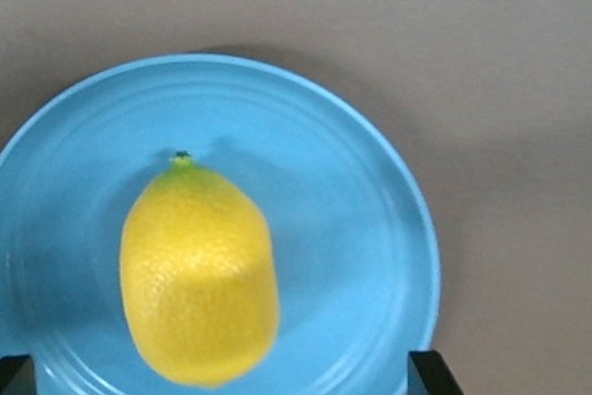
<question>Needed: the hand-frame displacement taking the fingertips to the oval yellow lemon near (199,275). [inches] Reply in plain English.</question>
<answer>0.5 inches to the left, 0.1 inches up and 2.3 inches forward, relative to the hand.</answer>
